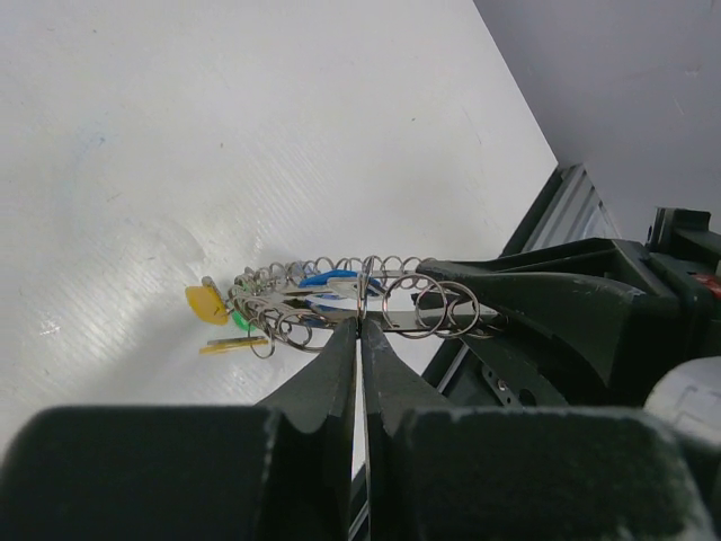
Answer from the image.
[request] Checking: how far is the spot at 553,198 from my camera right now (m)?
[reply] Close to 0.616 metres.
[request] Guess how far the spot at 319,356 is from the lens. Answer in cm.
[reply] Its depth is about 10.8 centimetres.
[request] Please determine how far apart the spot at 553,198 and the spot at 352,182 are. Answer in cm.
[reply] Best guess: 35.8 centimetres.
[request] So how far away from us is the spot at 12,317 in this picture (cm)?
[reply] The camera is 23.3 centimetres from the spot at 12,317.
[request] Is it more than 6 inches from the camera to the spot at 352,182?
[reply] Yes.
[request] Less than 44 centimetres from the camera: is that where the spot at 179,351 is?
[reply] Yes.
